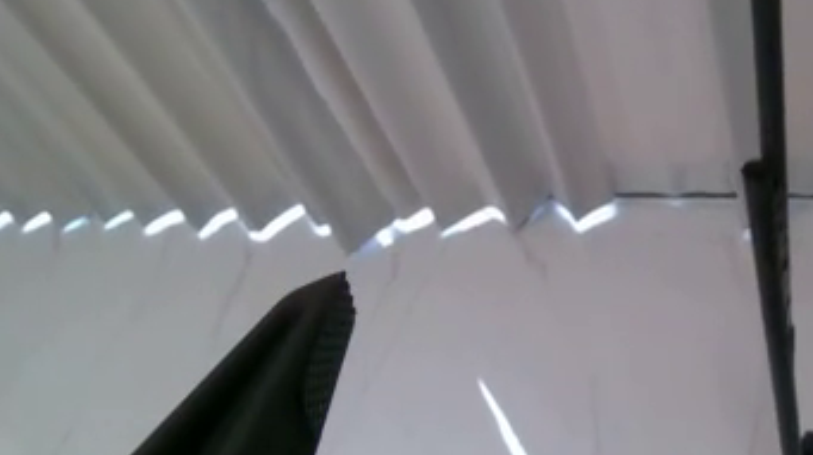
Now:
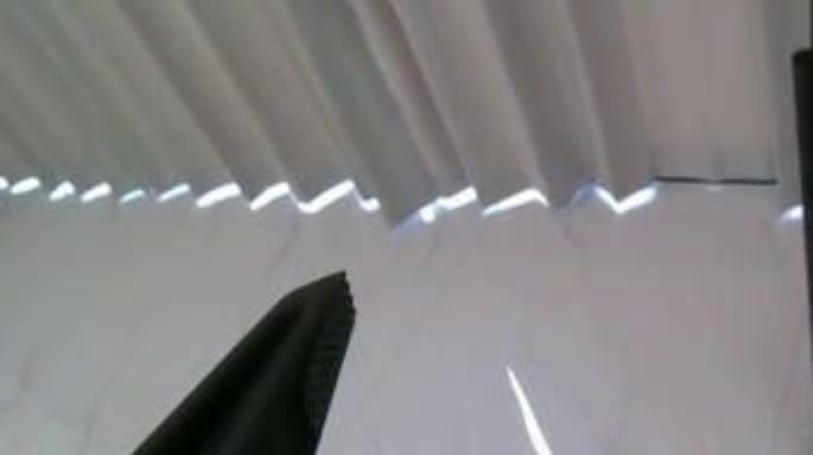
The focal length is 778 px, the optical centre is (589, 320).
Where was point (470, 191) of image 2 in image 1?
[427, 213]
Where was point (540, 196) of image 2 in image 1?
[499, 214]
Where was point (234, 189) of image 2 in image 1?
[180, 216]
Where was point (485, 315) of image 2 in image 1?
[448, 350]
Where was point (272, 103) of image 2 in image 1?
[212, 131]
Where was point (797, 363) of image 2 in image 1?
[766, 394]
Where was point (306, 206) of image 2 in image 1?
[256, 234]
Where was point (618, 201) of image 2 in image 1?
[578, 219]
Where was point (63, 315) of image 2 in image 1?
[12, 362]
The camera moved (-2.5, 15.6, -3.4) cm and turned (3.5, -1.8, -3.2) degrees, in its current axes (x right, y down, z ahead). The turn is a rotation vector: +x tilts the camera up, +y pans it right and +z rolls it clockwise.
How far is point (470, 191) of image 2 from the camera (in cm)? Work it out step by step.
Same point in image 1: (427, 213)
Lens distortion: small
Corrected for the turn = (427, 213) rotated by (-3.5, 1.8, 3.2) degrees = (458, 253)
Parallax in y = 253 - 191 = 62 px
Pixels from centre = 253 - 320 = -67 px
Depth = (focal length × move down - pixels from centre × move ahead) / parallax = (778 × 15.6 - (-67) × (-3.4)) / 62 = (12136.8 - 227.8) / 62 = 11909 / 62 = 192.1 cm
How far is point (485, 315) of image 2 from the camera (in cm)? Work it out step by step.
Same point in image 1: (448, 350)
Lens distortion: small
Corrected for the turn = (448, 350) rotated by (-3.5, 1.8, 3.2) degrees = (470, 390)
Parallax in y = 390 - 315 = 75 px
Pixels from centre = 390 - 320 = 70 px
Depth = (focal length × move down - pixels from centre × move ahead) / parallax = (778 × 15.6 - 70 × (-3.4)) / 75 = (12136.8 - (-238)) / 75 = 12374.8 / 75 = 165.0 cm
